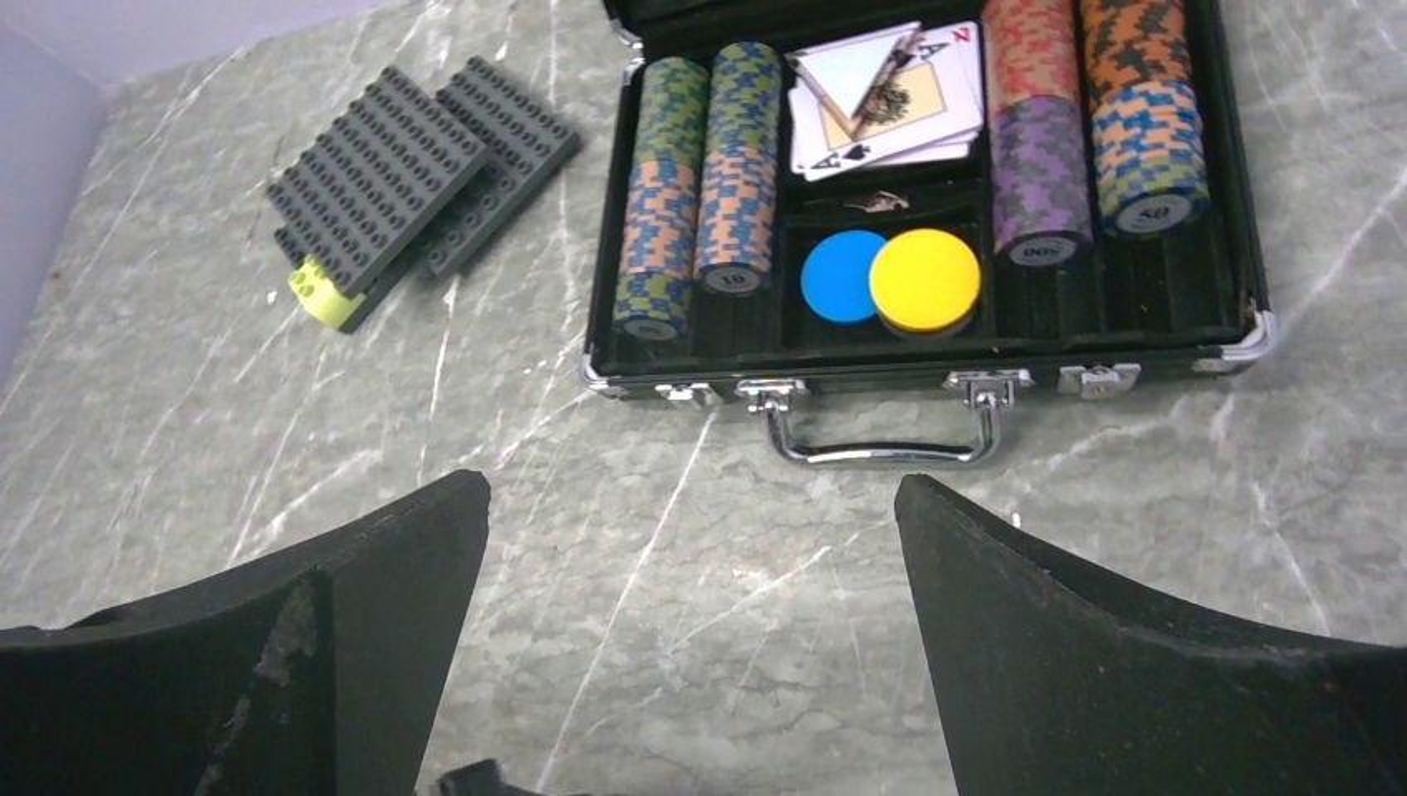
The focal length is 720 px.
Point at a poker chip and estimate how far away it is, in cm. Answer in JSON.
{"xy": [1042, 223], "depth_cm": 30.0}
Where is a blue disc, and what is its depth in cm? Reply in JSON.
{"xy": [842, 256], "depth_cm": 36.5}
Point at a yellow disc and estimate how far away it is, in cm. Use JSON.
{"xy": [925, 272], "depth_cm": 33.8}
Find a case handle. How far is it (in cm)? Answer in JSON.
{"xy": [989, 388], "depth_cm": 30.0}
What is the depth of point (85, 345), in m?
0.620
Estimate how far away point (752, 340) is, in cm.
37.1
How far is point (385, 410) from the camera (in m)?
0.467
